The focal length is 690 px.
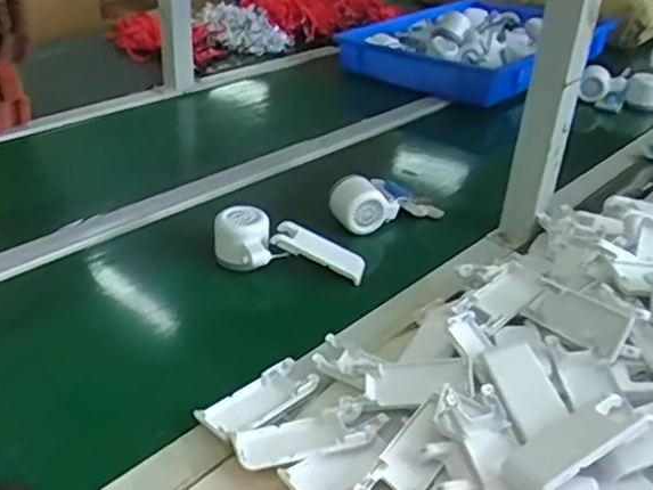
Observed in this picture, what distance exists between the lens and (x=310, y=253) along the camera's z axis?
72.4 centimetres

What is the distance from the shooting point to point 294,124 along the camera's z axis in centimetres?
140.7

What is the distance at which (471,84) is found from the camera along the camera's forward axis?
113.9 centimetres

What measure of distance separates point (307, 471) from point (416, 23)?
3.301ft

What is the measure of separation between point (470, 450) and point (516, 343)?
0.366 feet

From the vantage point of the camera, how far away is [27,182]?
1228mm

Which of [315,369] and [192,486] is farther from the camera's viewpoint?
[315,369]

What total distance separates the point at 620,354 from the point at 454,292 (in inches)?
6.83

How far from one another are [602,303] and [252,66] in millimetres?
879

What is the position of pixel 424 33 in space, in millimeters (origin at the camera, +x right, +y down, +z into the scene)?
(176, -381, 1256)

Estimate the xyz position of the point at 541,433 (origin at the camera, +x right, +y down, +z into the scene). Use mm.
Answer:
(153, 134, 501)

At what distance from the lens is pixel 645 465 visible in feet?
1.631

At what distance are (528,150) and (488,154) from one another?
516 millimetres

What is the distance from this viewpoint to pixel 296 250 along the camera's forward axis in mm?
723

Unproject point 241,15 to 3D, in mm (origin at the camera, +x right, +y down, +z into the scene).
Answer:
(-171, -459, 1371)

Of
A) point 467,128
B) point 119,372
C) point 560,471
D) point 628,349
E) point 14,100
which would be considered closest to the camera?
point 560,471

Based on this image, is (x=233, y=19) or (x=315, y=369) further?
(x=233, y=19)

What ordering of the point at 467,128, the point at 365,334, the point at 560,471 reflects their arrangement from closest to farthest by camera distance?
1. the point at 560,471
2. the point at 365,334
3. the point at 467,128

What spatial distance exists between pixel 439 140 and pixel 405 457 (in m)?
0.881

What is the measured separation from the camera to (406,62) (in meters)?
1.195

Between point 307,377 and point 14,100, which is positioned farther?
point 14,100

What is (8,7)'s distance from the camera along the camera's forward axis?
2.987 feet

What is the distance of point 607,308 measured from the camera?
0.567 meters
